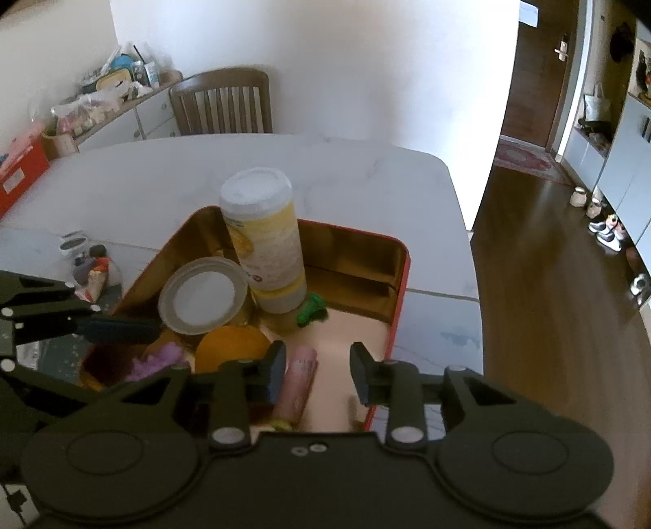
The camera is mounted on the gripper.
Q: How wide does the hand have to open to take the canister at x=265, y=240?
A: 4.2 centimetres.
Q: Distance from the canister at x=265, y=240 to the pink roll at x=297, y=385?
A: 9.4 centimetres.
